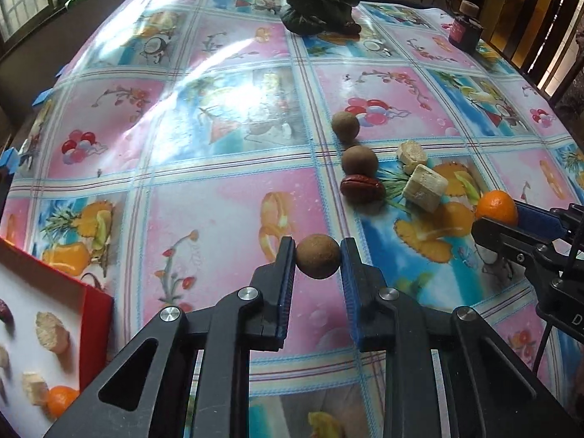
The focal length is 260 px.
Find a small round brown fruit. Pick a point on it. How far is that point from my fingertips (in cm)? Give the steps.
Where the fingertips would meet: pixel (315, 252), depth ~ 13.1 cm
Small round brown fruit: pixel (318, 256), depth ~ 10.7 cm
Ahead = object depth - fingertip depth = 10.7 - 13.1 = -2.4 cm
Right of the fingertips ~ 0.1 cm
Down from the fingertips ~ -0.4 cm
Distance = sqrt(ahead**2 + right**2 + down**2) = sqrt((-2.4)**2 + 0.1**2 + (-0.4)**2) = 2.4 cm
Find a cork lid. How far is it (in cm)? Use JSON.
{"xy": [468, 8], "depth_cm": 30.9}
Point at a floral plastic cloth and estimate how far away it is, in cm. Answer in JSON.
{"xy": [219, 129], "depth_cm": 20.5}
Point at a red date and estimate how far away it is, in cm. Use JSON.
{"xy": [362, 188], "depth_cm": 16.7}
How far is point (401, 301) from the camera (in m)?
0.073
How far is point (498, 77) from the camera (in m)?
0.324
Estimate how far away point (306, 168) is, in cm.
18.8
